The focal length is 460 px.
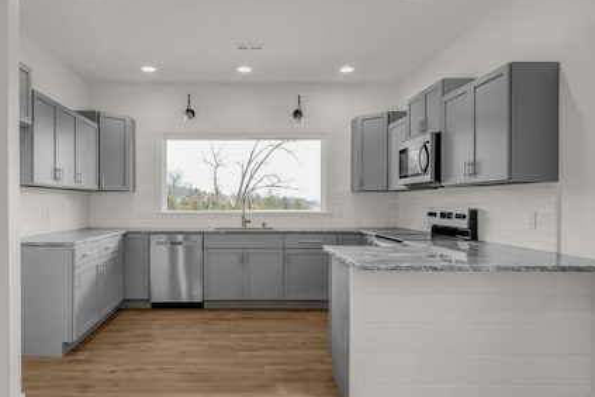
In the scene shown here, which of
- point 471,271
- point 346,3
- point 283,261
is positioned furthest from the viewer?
point 283,261

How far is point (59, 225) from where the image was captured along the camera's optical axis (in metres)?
4.60

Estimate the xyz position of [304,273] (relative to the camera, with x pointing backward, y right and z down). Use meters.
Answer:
(-5.33, 0.06, 0.87)

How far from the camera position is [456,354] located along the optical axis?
2.74 metres

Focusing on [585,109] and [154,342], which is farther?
[154,342]

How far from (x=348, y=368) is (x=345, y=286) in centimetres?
47

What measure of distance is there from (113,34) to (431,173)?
3044 mm

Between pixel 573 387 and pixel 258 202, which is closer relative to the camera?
pixel 573 387

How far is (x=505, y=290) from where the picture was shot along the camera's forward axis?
2760mm

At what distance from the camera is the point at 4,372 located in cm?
227

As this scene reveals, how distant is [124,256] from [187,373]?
232cm

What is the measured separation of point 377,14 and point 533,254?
2.14m

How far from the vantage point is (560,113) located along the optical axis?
3123 millimetres

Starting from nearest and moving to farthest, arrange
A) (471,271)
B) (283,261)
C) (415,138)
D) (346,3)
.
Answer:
(471,271), (346,3), (415,138), (283,261)

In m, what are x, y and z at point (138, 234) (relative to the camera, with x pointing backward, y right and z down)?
(-5.14, -1.84, 0.41)

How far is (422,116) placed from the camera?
14.4 feet

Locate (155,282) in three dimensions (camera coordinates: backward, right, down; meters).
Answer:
(-5.10, -1.63, 0.96)

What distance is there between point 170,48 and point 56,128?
4.40 ft

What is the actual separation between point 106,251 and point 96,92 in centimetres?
228

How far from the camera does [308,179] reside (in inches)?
238

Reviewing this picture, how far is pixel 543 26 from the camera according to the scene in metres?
3.30

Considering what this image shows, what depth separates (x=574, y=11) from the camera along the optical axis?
3.02 metres

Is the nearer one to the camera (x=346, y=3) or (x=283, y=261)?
(x=346, y=3)
